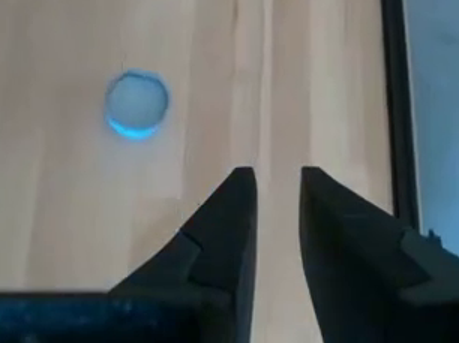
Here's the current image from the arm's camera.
(1) Planning a pinch grasp on the can: how wide is it? Tell me briefly.
Solution: Around 6.5 cm, I'd say.
(2) Distance of the can from the lens? Tell me briefly.
Solution: It's about 49.2 cm away.
